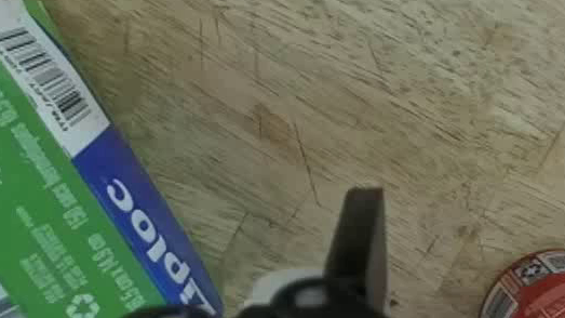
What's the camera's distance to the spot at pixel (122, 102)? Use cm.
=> 30.8 centimeters
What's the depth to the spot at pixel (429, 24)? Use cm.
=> 30.9 centimeters
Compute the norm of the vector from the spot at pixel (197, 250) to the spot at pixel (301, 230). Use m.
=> 0.041 meters
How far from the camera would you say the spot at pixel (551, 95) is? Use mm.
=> 318 millimeters
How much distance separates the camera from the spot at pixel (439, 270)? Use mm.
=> 332 millimeters
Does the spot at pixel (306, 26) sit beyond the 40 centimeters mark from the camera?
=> no
